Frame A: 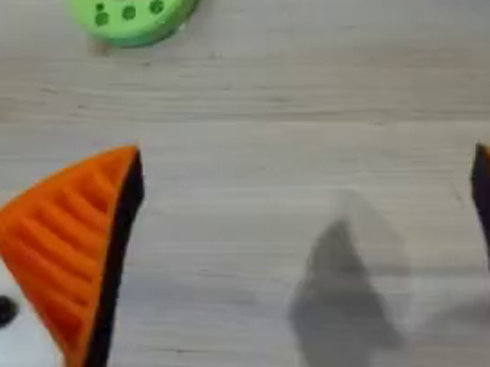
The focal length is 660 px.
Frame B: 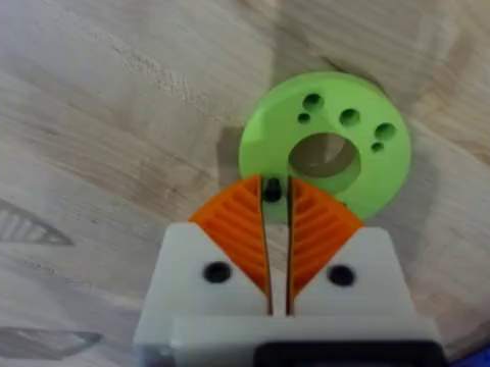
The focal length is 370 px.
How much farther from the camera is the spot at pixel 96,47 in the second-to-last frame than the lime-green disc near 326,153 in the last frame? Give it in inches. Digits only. 9.6
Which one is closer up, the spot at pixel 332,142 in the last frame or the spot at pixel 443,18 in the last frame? spot at pixel 443,18 in the last frame
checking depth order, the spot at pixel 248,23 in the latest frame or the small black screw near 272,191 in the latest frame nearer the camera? spot at pixel 248,23 in the latest frame
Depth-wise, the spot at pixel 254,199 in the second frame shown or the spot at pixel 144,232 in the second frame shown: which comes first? spot at pixel 254,199 in the second frame shown
